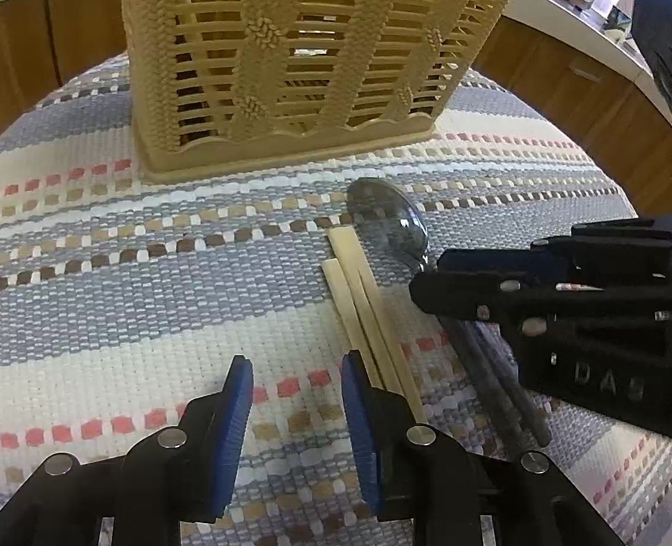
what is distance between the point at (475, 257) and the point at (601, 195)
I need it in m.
0.24

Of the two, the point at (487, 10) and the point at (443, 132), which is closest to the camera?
point at (487, 10)

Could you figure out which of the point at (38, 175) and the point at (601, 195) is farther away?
point at (601, 195)

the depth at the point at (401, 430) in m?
0.08

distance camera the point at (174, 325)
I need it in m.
0.14

